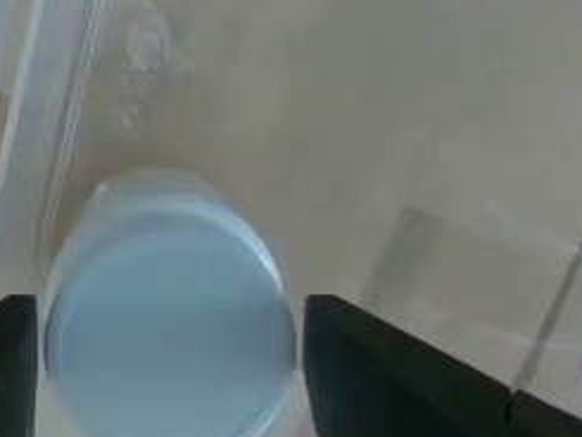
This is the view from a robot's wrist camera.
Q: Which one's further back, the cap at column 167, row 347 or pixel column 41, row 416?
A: Probably pixel column 41, row 416.
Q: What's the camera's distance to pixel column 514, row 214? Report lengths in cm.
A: The camera is 20 centimeters from pixel column 514, row 214.
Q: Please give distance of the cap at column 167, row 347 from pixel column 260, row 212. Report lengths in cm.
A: Around 10 centimeters, point to point.
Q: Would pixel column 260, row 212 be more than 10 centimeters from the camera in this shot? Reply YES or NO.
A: YES
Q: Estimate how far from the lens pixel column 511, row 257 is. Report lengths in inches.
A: I'd estimate 8 inches.
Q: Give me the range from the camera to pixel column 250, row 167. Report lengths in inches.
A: Close to 7 inches.
